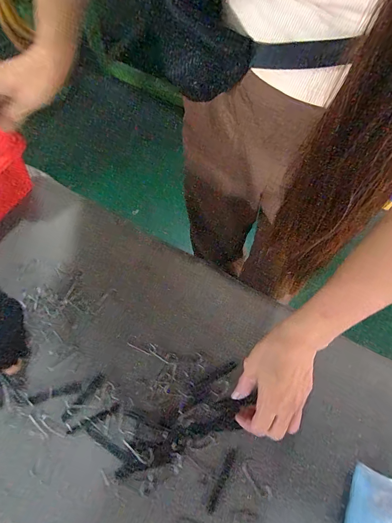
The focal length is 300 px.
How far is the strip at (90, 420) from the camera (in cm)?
37.1
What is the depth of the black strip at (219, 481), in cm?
35.3
